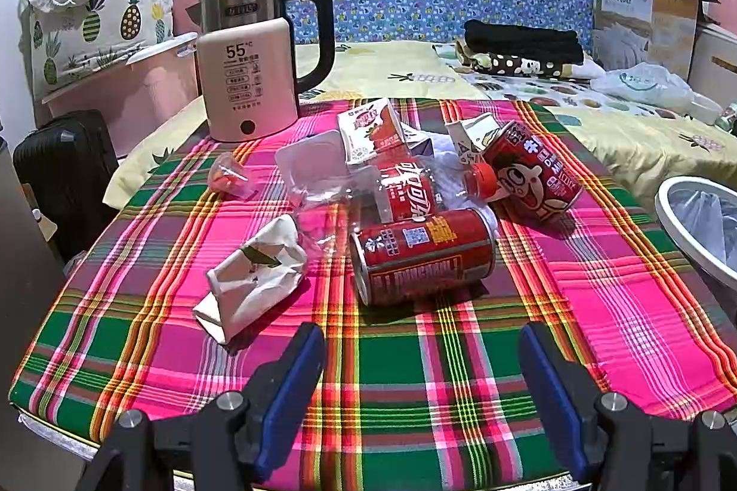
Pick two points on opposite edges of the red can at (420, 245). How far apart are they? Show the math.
Actual span ≈ 4.5 cm
Endpoints: (416, 221), (430, 292)
Apparent span = sqrt((430 - 416)^2 + (292 - 221)^2) = 72 px
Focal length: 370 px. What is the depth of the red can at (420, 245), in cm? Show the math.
Depth = focal length * actual span / apparent span = 370 * 4.5 / 72 = 23.1 cm
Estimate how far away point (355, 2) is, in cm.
126.8
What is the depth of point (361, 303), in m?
0.239
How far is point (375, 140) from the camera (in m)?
0.293
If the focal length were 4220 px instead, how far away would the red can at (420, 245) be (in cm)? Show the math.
Depth = focal length * actual span / apparent span = 4220 * 4.5 / 72 = 263.8 cm
